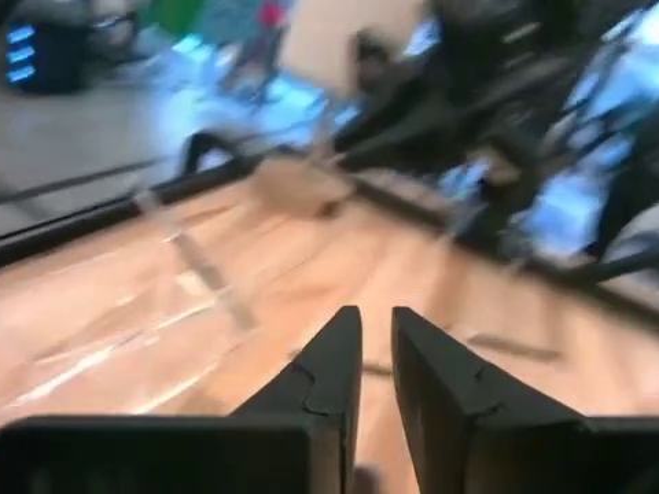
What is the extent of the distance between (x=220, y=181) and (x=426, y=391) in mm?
584

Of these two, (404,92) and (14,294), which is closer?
(404,92)

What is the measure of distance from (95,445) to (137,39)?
4.632 meters

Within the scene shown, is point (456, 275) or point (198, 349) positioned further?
point (456, 275)

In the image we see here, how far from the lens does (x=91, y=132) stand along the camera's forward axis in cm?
275.3

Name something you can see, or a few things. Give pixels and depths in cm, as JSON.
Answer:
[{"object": "brushes", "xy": [376, 368], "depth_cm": 39.1}]

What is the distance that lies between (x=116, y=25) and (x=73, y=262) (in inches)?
163.16

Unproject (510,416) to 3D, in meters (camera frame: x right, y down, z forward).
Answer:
(0.024, 0.022, 0.057)

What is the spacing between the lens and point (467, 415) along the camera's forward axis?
0.198ft

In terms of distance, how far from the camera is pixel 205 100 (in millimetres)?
4008

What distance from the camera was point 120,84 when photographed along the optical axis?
3.710 meters

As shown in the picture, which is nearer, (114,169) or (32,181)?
(32,181)

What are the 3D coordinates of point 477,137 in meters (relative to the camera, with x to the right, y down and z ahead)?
(0.099, -0.073, 0.296)

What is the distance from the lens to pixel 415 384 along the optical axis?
0.084 metres

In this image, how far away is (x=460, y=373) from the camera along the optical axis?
0.231 feet

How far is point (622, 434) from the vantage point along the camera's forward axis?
0.114ft

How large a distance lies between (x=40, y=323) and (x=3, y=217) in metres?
1.817

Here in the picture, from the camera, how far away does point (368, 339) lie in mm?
423
